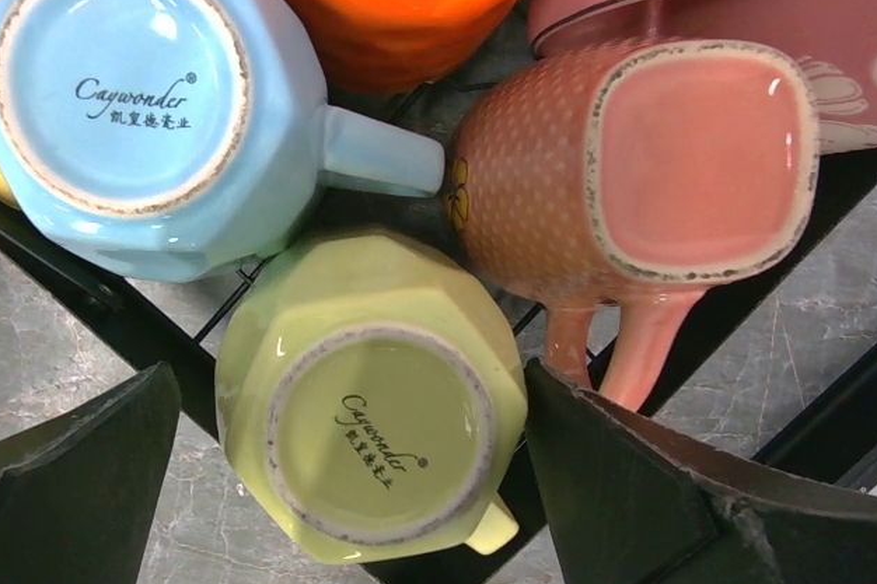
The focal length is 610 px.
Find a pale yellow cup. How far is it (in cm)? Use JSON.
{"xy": [371, 391], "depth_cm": 12.2}
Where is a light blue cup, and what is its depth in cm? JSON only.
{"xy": [170, 137], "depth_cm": 11.4}
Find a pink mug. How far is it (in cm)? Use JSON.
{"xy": [858, 23], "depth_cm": 12.8}
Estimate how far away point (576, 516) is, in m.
0.11
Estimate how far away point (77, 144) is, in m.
0.11
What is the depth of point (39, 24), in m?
0.11
